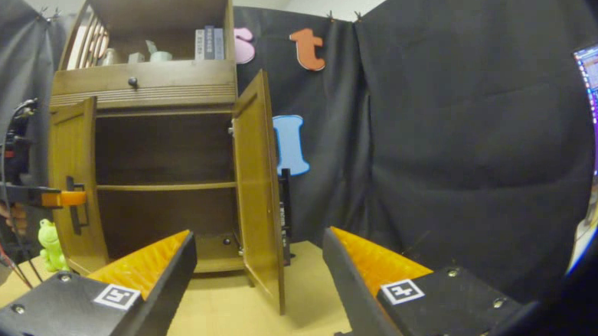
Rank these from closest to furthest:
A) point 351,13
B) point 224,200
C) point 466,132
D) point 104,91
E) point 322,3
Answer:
point 104,91, point 466,132, point 224,200, point 351,13, point 322,3

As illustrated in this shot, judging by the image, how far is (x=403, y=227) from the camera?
1.08 meters

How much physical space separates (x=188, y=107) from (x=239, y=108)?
15.7 cm

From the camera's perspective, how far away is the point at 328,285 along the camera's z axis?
71.4cm

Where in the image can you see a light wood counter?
[240, 325]

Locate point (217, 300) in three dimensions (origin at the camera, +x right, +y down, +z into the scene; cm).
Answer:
(-21.6, 46.1, 60.7)

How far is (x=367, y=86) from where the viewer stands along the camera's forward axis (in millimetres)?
1234

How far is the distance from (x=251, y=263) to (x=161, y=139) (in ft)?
2.14

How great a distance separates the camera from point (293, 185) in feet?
3.75

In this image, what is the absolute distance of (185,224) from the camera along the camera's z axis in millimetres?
968

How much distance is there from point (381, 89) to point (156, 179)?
3.816ft

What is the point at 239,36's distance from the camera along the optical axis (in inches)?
40.66

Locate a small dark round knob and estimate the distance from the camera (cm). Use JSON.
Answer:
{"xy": [132, 80], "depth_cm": 49.9}

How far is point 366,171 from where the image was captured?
1244 millimetres

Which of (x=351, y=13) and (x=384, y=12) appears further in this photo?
(x=351, y=13)

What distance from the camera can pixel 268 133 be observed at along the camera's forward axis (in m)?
0.39

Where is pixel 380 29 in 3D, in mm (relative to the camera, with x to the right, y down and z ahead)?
(496, -832, 1104)

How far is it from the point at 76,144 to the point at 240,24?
104.9cm

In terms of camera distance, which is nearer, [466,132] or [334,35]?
[466,132]
